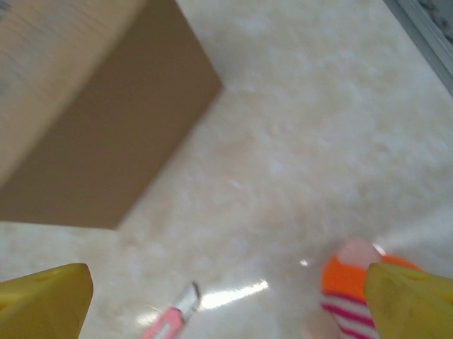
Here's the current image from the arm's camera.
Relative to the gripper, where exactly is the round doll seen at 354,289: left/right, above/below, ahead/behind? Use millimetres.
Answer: 93 millimeters right, 92 millimeters down and 75 millimeters forward
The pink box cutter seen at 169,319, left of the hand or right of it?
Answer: left
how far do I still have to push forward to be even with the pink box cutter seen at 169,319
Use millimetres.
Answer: 128 millimeters
